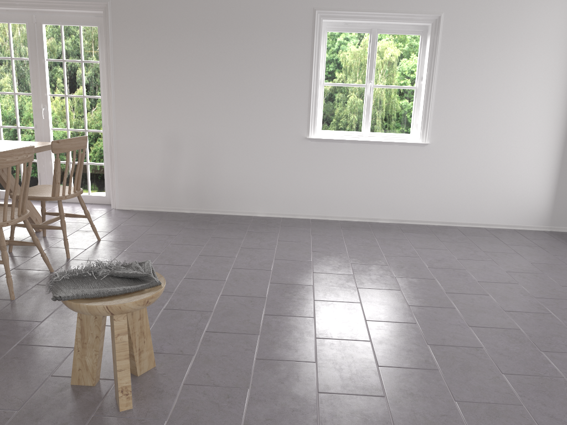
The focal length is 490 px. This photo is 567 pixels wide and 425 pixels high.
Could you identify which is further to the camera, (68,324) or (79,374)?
(68,324)

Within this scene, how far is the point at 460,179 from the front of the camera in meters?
5.07

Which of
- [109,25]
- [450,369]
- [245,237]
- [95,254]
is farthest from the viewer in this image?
[109,25]

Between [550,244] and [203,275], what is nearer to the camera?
[203,275]

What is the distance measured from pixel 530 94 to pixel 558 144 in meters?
0.59

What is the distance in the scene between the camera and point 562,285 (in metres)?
3.61

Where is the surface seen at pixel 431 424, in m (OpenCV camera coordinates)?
(0.60, 0.87, 2.01)

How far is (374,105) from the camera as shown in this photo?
513 centimetres

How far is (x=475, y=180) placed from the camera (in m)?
5.06

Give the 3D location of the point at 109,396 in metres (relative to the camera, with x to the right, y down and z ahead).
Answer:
(-0.75, 0.79, 2.11)

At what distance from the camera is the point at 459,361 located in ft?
8.23

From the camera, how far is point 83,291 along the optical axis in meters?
1.96

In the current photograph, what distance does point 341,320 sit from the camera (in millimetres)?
2903

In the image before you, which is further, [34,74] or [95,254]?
[34,74]

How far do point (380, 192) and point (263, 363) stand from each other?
10.1ft

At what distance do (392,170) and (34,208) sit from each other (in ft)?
11.3

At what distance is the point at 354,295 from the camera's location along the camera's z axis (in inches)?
129

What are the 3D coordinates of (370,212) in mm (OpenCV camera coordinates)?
(916, -3, 5190)

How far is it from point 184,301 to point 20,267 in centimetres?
135

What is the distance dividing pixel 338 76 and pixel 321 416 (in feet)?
12.5

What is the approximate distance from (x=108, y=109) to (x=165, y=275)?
2.41 metres

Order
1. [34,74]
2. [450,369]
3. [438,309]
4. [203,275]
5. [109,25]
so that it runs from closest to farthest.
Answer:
1. [450,369]
2. [438,309]
3. [203,275]
4. [109,25]
5. [34,74]

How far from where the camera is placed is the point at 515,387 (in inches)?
90.5
